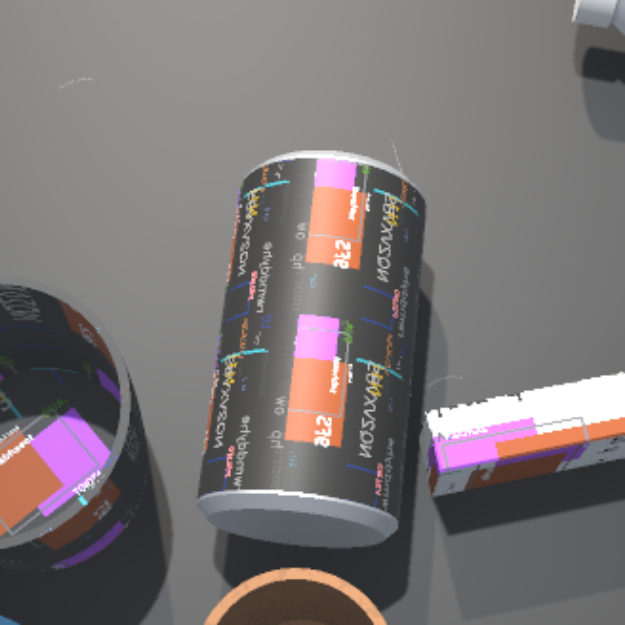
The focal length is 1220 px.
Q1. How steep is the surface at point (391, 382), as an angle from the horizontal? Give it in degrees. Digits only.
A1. 54

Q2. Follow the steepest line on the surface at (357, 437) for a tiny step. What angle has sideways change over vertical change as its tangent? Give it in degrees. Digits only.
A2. 58

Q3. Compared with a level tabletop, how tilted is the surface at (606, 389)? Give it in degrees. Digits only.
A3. 0

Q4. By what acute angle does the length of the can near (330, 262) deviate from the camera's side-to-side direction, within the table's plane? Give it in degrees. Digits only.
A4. 84

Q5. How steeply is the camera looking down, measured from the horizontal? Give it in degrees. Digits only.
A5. 69

